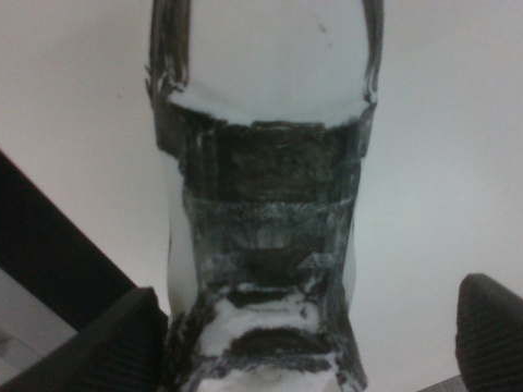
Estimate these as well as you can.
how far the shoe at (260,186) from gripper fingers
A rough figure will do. approx. 46 mm
